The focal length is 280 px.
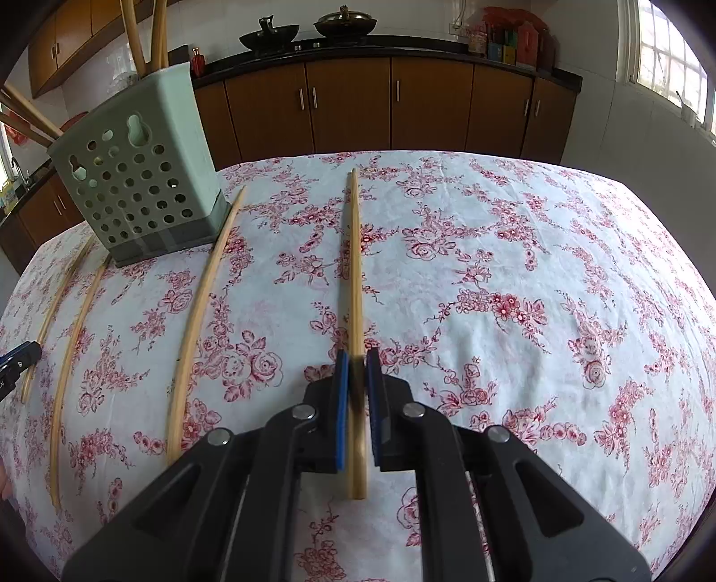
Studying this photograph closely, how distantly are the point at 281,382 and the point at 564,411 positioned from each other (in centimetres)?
14.5

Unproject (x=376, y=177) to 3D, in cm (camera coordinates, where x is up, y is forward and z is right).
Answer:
(11.0, 24.8, 1.9)

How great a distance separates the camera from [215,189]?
0.20m

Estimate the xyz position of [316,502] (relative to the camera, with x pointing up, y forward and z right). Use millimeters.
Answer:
(-86, 88, -16)

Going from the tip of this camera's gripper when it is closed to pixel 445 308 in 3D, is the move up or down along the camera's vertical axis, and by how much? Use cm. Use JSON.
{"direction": "up", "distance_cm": 2.8}

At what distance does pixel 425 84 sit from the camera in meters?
0.97

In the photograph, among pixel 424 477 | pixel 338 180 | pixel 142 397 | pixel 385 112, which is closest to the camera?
pixel 424 477

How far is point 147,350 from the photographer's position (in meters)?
0.13

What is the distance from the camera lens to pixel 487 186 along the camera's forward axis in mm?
242

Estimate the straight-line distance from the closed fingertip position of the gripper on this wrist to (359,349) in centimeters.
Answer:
0.9

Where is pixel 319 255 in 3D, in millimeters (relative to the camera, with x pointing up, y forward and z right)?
(24, 179, -25)

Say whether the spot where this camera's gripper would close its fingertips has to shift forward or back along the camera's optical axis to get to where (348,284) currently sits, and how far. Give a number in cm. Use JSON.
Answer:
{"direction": "forward", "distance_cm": 3.3}

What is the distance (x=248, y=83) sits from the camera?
0.89m

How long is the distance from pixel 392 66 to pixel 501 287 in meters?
1.24

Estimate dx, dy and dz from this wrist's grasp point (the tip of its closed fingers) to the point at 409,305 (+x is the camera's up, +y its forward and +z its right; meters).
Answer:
(0.029, 0.021, 0.028)

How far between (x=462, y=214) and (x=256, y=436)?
209 millimetres

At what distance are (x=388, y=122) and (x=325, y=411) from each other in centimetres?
135.1

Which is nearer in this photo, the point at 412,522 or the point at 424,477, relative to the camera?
the point at 424,477

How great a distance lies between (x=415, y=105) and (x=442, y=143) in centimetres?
25.6

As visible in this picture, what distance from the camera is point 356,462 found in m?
0.10

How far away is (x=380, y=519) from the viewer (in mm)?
82

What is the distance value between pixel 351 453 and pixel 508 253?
0.546 ft

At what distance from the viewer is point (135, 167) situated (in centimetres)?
13.0

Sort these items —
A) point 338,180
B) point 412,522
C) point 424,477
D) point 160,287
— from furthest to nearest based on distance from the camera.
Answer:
point 338,180 > point 160,287 > point 412,522 > point 424,477

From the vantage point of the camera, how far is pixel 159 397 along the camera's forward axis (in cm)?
11.5

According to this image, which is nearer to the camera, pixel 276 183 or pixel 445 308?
pixel 445 308

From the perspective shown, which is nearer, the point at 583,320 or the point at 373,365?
the point at 373,365
